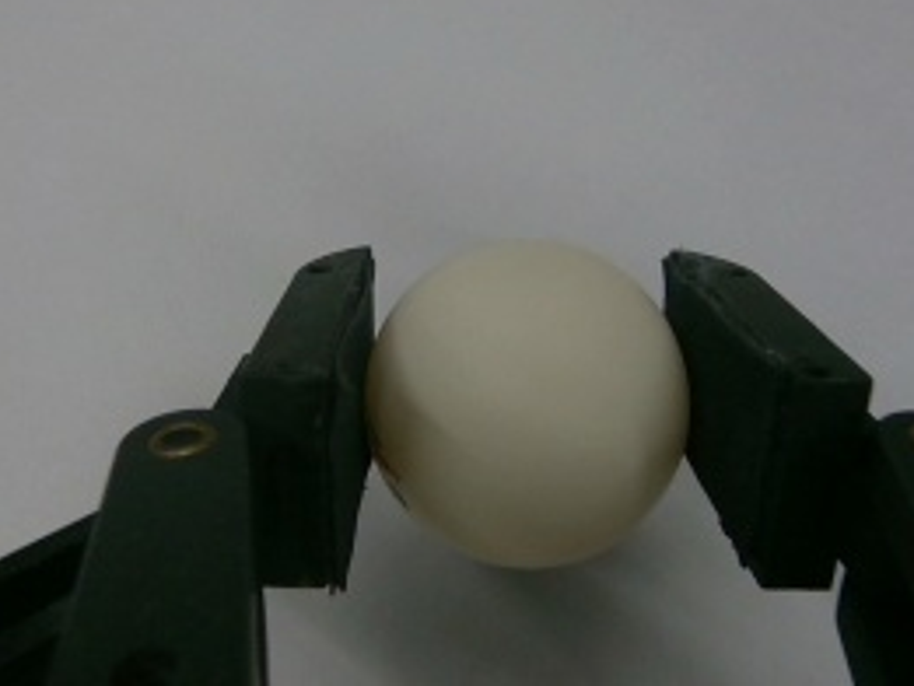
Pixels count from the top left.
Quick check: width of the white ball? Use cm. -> 3.3
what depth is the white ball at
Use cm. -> 7.1
